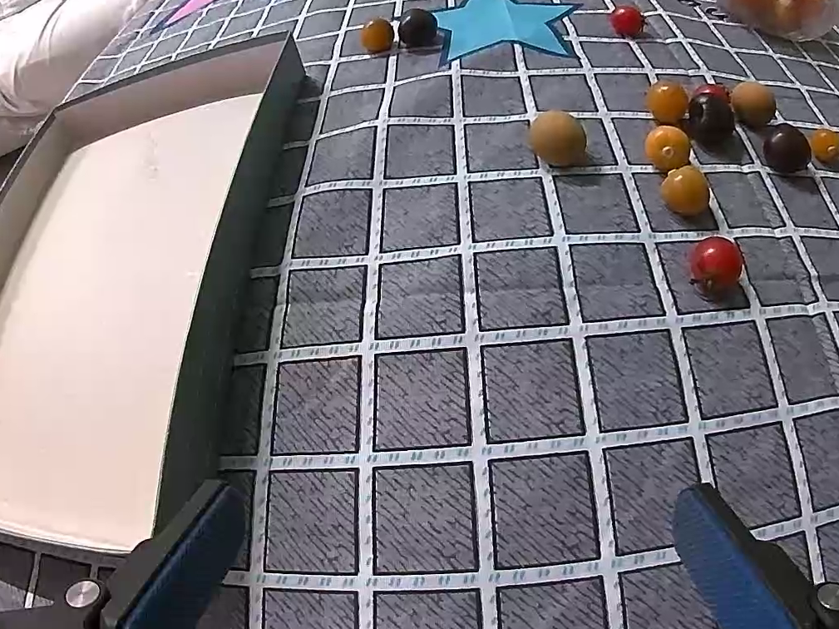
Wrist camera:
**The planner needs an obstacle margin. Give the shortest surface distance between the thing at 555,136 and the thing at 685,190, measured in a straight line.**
approx. 4 centimeters

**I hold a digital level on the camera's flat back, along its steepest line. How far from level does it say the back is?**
approx. 32°

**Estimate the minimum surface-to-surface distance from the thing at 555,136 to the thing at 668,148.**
approx. 3 centimeters

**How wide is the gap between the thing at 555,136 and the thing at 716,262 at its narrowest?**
approx. 7 centimeters

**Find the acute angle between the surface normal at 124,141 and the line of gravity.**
approx. 3°

